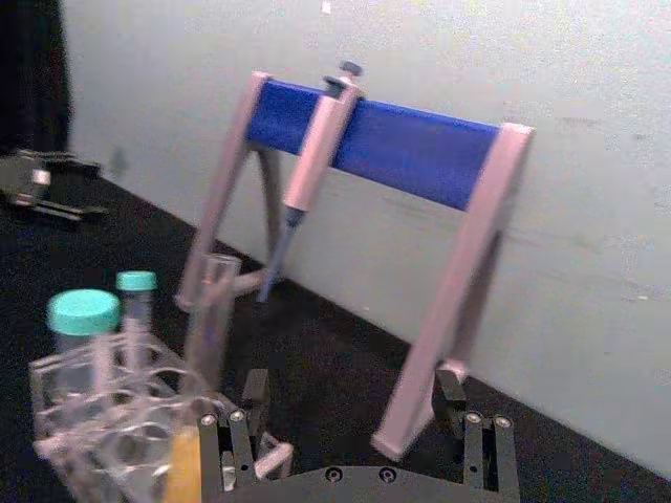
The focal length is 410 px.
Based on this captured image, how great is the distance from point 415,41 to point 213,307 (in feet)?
1.269

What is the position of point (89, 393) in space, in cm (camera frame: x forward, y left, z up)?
(26.1, 15.5, -9.1)

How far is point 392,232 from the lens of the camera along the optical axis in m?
0.513

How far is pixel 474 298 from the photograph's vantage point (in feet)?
1.335

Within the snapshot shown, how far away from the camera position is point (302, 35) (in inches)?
21.01

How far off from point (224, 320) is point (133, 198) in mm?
715

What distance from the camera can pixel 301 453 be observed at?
1.086 feet

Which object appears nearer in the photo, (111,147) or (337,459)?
(337,459)

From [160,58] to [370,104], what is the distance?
1.691 ft

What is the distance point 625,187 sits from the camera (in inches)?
14.34

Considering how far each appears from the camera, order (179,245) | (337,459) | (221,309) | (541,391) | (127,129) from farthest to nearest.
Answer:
(127,129) → (179,245) → (541,391) → (337,459) → (221,309)

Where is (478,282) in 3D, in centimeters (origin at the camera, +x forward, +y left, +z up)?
(39.4, -13.9, -2.9)

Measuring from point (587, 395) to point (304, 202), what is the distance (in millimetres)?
343

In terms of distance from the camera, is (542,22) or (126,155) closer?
(542,22)

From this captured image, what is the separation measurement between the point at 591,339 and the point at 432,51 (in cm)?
33.8

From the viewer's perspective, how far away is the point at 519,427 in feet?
1.324

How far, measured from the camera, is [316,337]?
0.490 meters

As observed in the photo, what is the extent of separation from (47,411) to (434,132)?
349mm

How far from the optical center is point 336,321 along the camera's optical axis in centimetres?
53.3

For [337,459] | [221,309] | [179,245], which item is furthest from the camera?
[179,245]

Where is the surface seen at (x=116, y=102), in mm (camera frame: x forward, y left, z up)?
(819, 432, 300)

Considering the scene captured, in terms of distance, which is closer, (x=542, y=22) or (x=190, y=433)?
(x=190, y=433)

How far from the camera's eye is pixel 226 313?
0.211m
